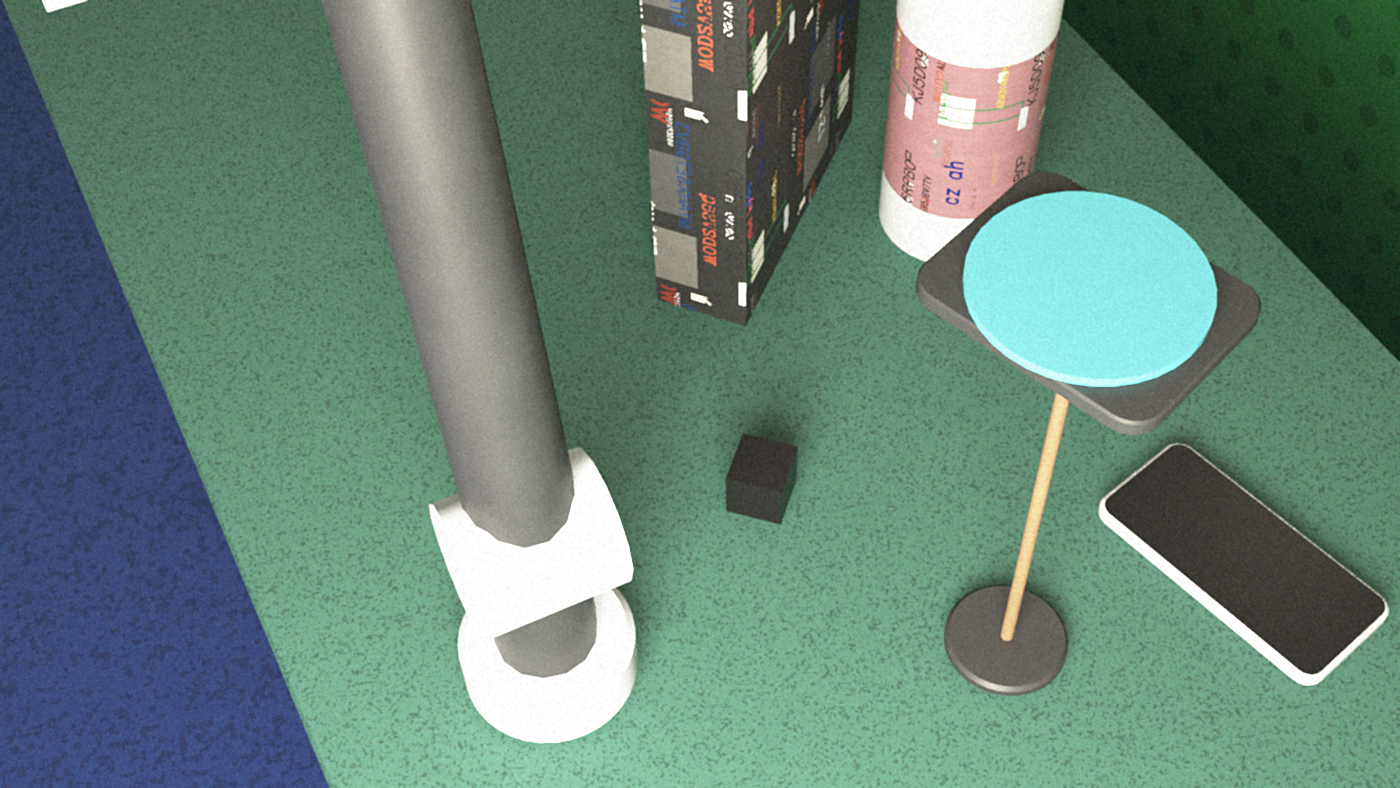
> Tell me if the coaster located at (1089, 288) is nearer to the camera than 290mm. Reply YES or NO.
NO
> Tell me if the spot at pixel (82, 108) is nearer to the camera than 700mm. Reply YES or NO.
NO
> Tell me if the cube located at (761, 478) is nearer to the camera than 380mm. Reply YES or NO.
NO
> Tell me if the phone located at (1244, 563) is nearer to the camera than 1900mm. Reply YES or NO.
YES
